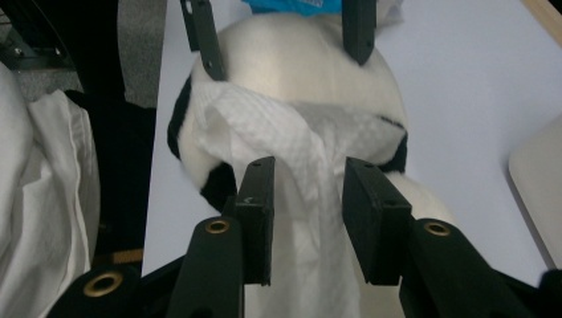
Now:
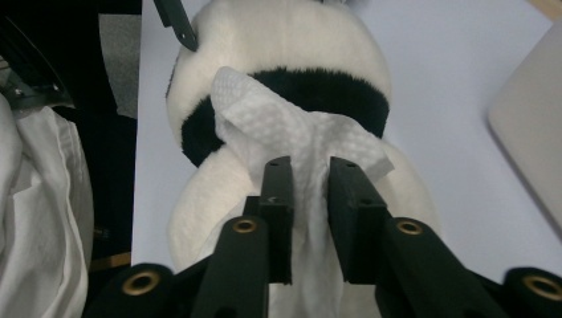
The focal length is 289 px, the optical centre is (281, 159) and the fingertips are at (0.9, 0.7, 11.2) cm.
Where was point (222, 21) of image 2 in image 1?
[260, 58]
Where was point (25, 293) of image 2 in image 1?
[28, 288]
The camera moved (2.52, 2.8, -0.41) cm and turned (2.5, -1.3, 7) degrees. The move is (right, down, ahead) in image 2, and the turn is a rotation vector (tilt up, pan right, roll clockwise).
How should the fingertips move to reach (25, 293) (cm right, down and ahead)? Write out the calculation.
Same point in image 1: (28, 288)
Lens distortion: small
Corrected for the turn = (28, 288) rotated by (-2.5, 1.3, -7) degrees = (52, 331)
Disparity in y = 331 - 293 = 38 px
Pixels from centre = 331 - 159 = 172 px
Depth = (focal length × move down - pixels from centre × move ahead) / disparity = (289 × 2.8 - 172 × (-0.41)) / 38 = (809.2 - (-70.52)) / 38 = 879.72 / 38 = 23.2 cm
Right of the camera ≈ -20.7 cm
Down from the camera ≈ 10.9 cm
Offset = (right, down, depth) - fingertips = (-20.7, 10.9, 23.2) - (0.9, 0.7, 11.2) = (-21.6, 10.2, 12.0) cm
Would the fingertips close on that exact spot? no
